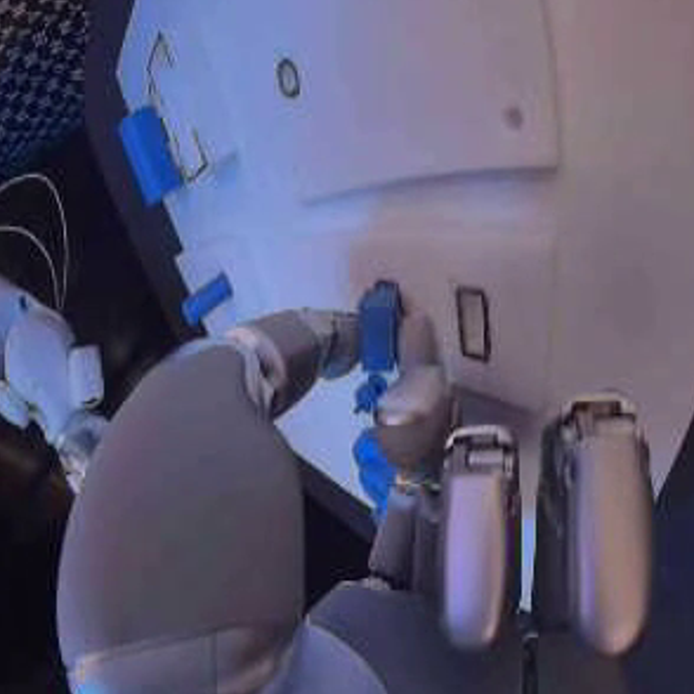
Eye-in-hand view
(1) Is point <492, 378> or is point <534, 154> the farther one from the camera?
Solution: point <492, 378>
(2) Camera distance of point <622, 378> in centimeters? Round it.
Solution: approximately 8 cm
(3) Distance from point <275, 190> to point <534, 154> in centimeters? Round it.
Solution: approximately 12 cm
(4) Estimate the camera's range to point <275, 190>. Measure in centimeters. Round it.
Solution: approximately 15 cm
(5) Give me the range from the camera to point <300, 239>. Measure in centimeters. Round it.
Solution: approximately 16 cm
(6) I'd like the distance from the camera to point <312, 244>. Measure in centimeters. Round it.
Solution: approximately 15 cm
